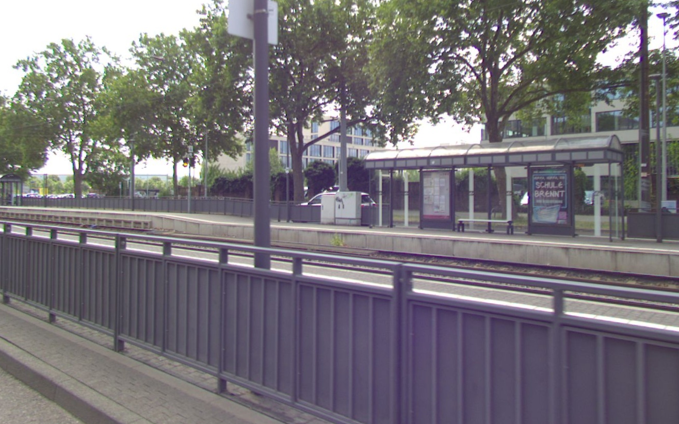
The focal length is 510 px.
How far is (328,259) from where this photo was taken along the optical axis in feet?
45.6

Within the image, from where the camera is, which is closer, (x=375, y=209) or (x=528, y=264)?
(x=528, y=264)

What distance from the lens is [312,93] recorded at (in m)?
32.2

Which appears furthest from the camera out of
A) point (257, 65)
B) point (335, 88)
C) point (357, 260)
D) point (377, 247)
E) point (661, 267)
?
point (335, 88)

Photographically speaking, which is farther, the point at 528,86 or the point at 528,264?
the point at 528,86

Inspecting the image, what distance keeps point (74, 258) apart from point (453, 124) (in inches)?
1102

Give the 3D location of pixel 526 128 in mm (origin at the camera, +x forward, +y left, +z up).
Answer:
(34261, -12462, 5432)

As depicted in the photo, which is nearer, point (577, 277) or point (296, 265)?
point (577, 277)

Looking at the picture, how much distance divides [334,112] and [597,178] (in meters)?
23.8

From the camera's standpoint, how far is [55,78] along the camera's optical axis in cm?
5742

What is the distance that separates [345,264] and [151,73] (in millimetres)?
38000

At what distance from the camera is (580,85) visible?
953 inches

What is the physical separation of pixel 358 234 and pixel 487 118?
12036mm

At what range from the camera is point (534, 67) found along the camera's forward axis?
25093mm

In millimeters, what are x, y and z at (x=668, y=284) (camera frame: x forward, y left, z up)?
(10209, -6387, -1365)

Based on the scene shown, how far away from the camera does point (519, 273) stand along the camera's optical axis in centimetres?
1203

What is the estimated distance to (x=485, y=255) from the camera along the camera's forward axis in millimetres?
13556

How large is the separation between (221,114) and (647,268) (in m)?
32.3

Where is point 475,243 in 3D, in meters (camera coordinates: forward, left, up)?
(14.66, -3.84, -0.84)

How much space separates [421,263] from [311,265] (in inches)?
116

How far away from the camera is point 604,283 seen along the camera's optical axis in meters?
10.8

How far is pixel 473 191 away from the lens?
1839 cm

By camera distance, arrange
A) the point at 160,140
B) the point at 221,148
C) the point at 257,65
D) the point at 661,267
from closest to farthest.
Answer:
the point at 257,65, the point at 661,267, the point at 160,140, the point at 221,148
